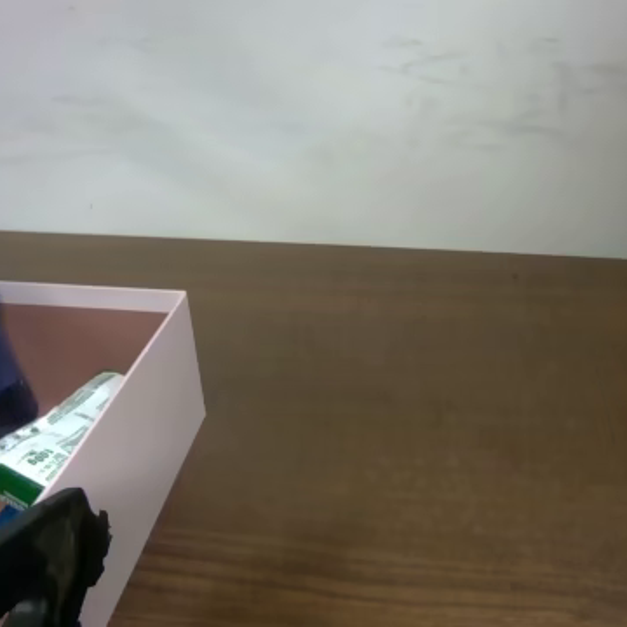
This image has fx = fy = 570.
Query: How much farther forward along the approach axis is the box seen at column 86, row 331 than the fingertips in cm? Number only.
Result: 23.2
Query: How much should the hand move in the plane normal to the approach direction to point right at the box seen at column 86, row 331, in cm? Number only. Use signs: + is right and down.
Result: (-17.1, 8.1)
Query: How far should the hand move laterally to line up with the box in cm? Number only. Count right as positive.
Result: -17.1
